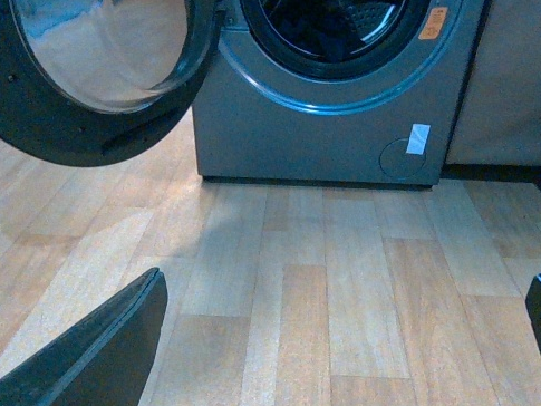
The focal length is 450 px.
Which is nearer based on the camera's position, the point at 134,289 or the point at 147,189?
the point at 134,289

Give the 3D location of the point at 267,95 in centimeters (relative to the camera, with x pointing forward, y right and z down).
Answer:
(100.6, -0.7, -24.2)

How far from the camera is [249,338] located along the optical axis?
0.756 meters

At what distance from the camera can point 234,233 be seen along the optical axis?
992mm

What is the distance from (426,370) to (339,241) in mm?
345

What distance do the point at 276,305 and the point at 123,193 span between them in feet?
1.715

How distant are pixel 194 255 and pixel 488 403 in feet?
1.950

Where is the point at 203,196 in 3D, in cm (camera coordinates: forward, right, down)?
(111.5, -16.4, -1.5)

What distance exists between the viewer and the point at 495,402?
0.649m

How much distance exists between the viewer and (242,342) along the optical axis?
2.451ft

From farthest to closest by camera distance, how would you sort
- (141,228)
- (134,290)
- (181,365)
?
1. (141,228)
2. (181,365)
3. (134,290)

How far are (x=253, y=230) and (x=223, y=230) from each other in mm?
67

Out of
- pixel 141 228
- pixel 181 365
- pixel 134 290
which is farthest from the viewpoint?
pixel 141 228

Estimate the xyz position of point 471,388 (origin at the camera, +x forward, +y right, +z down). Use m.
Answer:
(0.670, 0.313, 0.290)

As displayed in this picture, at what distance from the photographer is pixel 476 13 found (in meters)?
0.859

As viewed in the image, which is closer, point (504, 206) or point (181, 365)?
point (181, 365)

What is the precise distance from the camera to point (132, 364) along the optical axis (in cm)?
8.8

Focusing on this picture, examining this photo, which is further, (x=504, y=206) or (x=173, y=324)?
(x=504, y=206)

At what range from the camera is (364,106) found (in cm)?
100.6

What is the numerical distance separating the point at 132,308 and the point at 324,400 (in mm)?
641

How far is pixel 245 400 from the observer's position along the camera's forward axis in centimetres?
65.8

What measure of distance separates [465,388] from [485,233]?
0.440 metres

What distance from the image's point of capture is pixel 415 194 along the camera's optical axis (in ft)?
3.706
